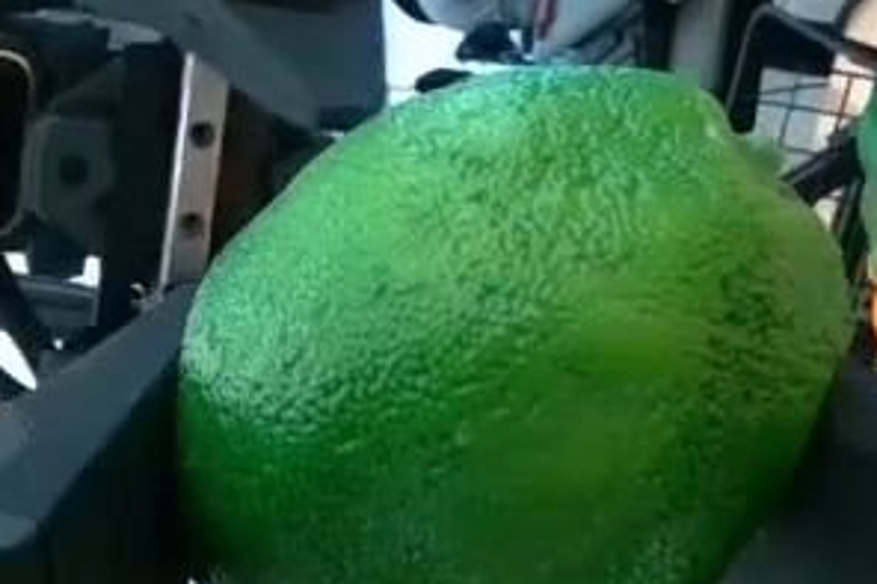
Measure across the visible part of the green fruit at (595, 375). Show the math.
True size ≈ 5.2 cm
Endpoints: (182, 375), (831, 375)
Size in the image = 831 - 182 = 649 px
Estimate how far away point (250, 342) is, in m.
0.08
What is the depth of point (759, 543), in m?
0.08
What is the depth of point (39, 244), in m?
0.22
